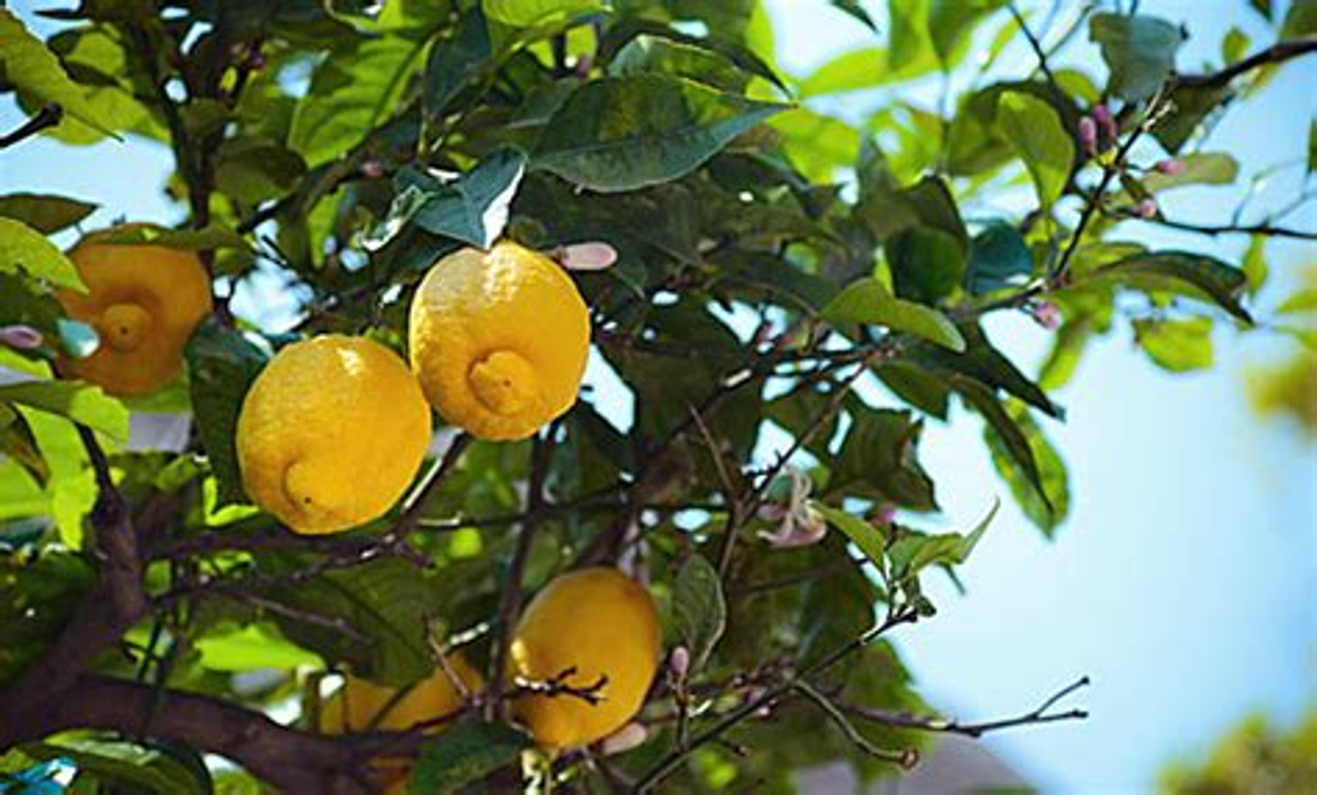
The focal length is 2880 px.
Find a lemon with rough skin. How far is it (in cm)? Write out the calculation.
Position in the image: (332, 435)
Edges: (276, 515), (387, 348)
Size in the image = sqrt((387 - 276)**2 + (515 - 348)**2) = 201 px
Physical size ~ 7.4 cm
Depth = focal length * physical size / size in the image = 2880 * 7.4 / 201 = 106.0 cm
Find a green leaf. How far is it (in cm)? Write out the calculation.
Position in the image: (643, 132)
Edges: (537, 151), (784, 107)
Size in the image = sqrt((784 - 537)**2 + (151 - 107)**2) = 251 px
Physical size ~ 9.8 cm
Depth = focal length * physical size / size in the image = 2880 * 9.8 / 251 = 112.4 cm
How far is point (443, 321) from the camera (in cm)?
104.2
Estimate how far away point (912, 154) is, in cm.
158.6
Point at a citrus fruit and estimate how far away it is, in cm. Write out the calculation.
Position in the image: (498, 340)
Edges: (484, 251), (515, 437)
Size in the image = sqrt((515 - 484)**2 + (437 - 251)**2) = 189 px
Physical size ~ 6.9 cm
Depth = focal length * physical size / size in the image = 2880 * 6.9 / 189 = 105.1 cm
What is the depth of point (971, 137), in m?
1.499
